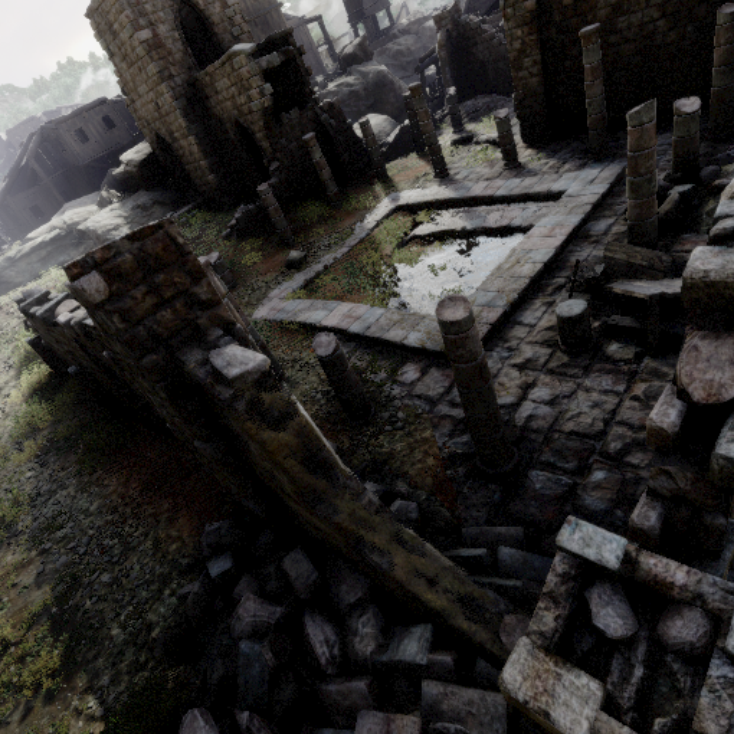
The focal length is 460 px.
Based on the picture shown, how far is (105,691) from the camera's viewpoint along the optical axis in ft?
22.4

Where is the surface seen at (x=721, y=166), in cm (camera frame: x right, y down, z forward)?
(918, -518, 1249)

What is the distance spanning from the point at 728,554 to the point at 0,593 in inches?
482

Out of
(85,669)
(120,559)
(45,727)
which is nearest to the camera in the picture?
(45,727)

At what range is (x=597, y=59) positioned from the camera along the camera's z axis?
15.4m

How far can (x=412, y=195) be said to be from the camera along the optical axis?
2034 cm

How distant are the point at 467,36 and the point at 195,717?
35.2 meters

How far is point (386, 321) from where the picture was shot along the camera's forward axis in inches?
504

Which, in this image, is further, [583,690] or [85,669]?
[85,669]

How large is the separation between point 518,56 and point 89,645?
76.2ft

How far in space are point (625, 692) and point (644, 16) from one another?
20.6m

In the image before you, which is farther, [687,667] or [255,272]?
[255,272]

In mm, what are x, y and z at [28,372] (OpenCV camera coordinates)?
(-13059, 212, 17290)

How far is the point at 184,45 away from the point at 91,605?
25.4 m

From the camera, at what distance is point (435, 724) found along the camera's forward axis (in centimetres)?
465

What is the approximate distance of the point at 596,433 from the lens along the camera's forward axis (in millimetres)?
7983

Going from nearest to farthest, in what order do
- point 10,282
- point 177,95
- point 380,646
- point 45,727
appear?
point 380,646, point 45,727, point 177,95, point 10,282

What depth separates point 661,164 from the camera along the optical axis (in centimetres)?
1481

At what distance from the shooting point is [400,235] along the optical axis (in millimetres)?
18603

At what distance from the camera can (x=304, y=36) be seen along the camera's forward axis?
50774 mm

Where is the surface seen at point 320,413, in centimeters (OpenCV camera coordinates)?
(-114, 114, 1102)

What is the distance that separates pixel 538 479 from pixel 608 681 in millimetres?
4408

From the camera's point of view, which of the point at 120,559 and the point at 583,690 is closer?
the point at 583,690
